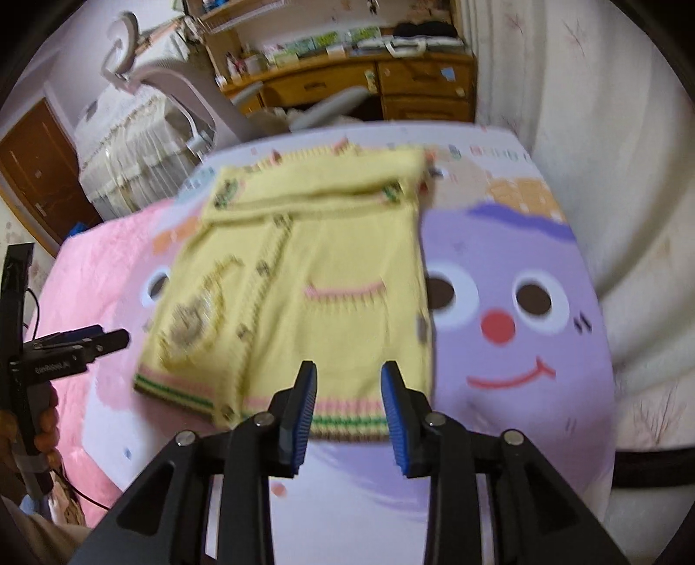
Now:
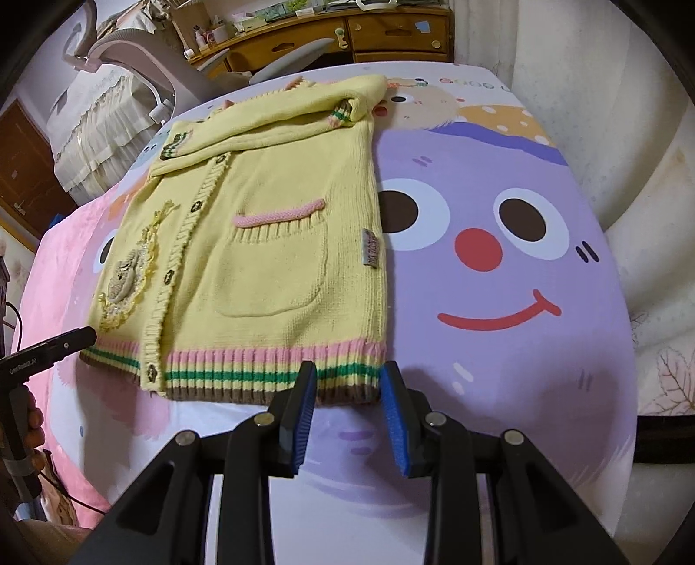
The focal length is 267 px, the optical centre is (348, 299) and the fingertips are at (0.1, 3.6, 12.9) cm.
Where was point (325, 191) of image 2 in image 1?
[383, 273]
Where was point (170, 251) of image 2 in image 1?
[240, 308]
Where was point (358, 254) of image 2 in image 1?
[413, 332]
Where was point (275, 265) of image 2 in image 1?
[345, 336]
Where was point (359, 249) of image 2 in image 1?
[413, 328]
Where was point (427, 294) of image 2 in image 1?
[459, 363]
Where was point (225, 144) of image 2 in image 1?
[282, 207]
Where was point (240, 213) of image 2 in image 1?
[309, 284]
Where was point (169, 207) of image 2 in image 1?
[230, 261]
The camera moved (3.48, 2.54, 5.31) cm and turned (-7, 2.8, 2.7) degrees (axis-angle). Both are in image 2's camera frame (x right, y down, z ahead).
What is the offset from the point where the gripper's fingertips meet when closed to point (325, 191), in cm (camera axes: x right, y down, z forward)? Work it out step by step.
In image 1: (383, 273)
Lens distortion: too large to triangulate
Estimated depth ≈ 18.4 cm
Right of the camera ≈ -1.7 cm
Down from the camera ≈ -7.9 cm
From the fingertips = (right, down, depth) - fingertips = (-1.7, -7.9, 18.4) - (0.1, 3.6, 12.9) = (-1.8, -11.5, 5.5) cm
If I closed now, would that point be between the fingertips? no
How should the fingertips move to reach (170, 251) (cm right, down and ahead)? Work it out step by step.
In image 1: (240, 308)
Lens distortion: too large to triangulate
Estimated depth ≈ 19.0 cm
Right of the camera ≈ -15.4 cm
Down from the camera ≈ -4.1 cm
From the fingertips = (right, down, depth) - fingertips = (-15.4, -4.1, 19.0) - (0.1, 3.6, 12.9) = (-15.5, -7.7, 6.1) cm
If I closed now, would that point be between the fingertips? no
